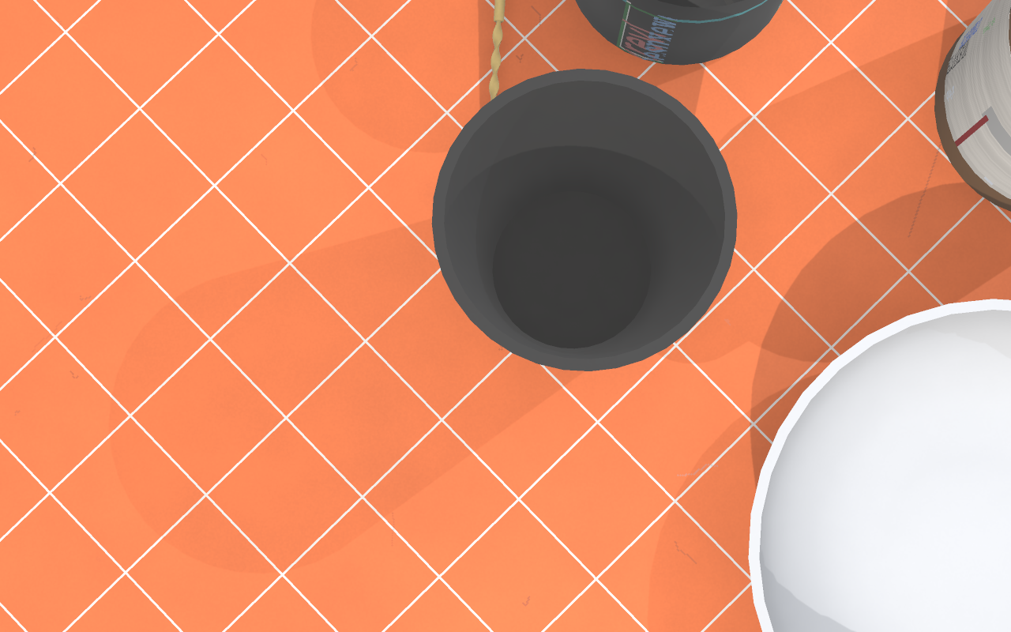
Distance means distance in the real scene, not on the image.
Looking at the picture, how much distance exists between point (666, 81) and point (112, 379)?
0.611ft

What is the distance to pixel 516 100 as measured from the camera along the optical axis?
536 mm

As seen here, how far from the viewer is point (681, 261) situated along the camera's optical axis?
0.586 metres

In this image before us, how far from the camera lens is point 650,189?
1.962ft

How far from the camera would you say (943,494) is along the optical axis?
2.058ft

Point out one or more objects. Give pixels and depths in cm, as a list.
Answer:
- cup [584, 220]: 63.5 cm

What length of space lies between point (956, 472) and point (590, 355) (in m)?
0.135

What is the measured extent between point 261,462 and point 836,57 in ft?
0.686

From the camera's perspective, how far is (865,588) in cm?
62.5

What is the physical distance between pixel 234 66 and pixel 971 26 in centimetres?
21.6

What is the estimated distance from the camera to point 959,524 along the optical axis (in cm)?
62.6

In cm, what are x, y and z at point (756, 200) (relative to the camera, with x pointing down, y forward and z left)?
(-3.4, 64.0, -7.4)

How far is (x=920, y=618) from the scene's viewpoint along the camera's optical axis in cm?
62.4

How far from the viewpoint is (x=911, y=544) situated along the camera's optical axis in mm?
626

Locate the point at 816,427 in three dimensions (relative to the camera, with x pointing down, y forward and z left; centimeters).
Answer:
(3.2, 61.3, -8.8)
